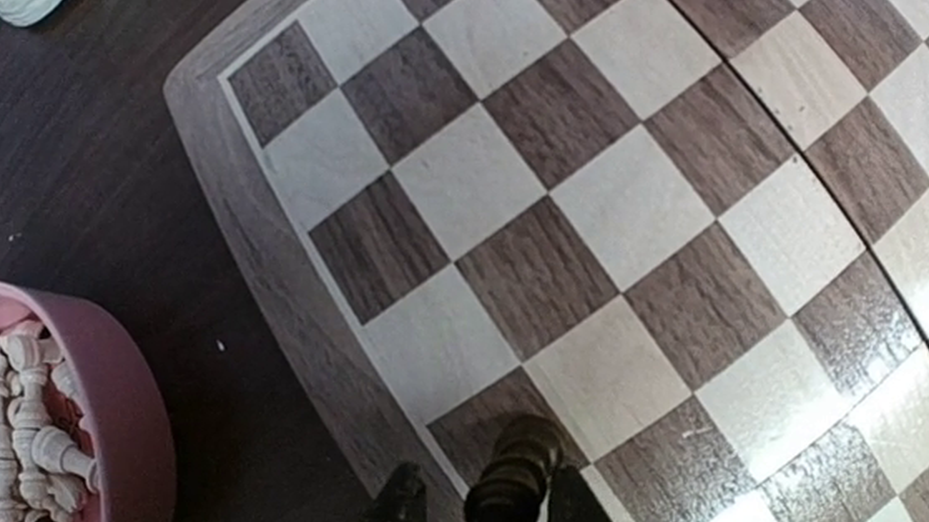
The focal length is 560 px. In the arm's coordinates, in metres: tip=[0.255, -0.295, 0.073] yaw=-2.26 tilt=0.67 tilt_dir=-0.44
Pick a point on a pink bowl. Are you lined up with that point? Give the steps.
Pink bowl: at (127, 449)
Going straight down, the gripper lands at: (488, 490)
Gap right in the image ≈ -0.130 m
Gap up in the image ≈ -0.017 m (measured parallel to the ground, though from here the point appears above the landing spot)
Image right, in the arm's axes = (cos(yaw), sin(yaw)) = (cos(-2.26), sin(-2.26)) = (-0.636, -0.772)
Image up, in the arm's axes = (-sin(yaw), cos(yaw)) = (0.772, -0.636)
Move = gap right · image right + gap up · image up = -0.130 · (-0.636, -0.772) + (-0.017) · (0.772, -0.636) = (0.070, 0.111) m
Goal = tip + move = (0.255, -0.295) + (0.070, 0.111) = (0.325, -0.184) m
Distance to move = √(0.070² + 0.111²) = 0.131 m
Lined up (within 0.02 m)? 0.131 ≥ 0.02, so no
